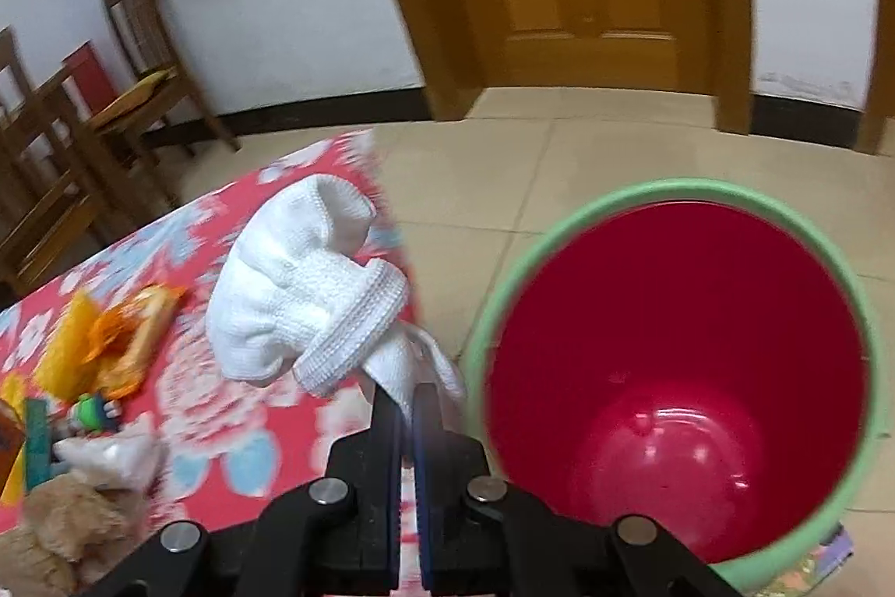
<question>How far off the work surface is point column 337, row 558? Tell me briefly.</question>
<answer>It's 12.0 centimetres up.</answer>
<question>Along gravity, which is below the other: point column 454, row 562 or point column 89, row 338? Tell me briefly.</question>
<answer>It's point column 89, row 338.</answer>
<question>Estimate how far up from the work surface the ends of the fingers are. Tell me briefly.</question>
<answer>The tips are 8.1 centimetres up.</answer>
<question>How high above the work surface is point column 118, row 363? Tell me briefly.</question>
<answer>Its height is 1.7 centimetres.</answer>
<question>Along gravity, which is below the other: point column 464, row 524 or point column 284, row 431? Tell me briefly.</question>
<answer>Point column 284, row 431 is lower.</answer>
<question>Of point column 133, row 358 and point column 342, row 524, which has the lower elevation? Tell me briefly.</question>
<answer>Point column 133, row 358 is lower.</answer>
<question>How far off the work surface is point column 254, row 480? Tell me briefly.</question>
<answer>It's 0.0 centimetres up.</answer>
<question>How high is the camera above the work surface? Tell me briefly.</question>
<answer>It's 19.3 centimetres up.</answer>
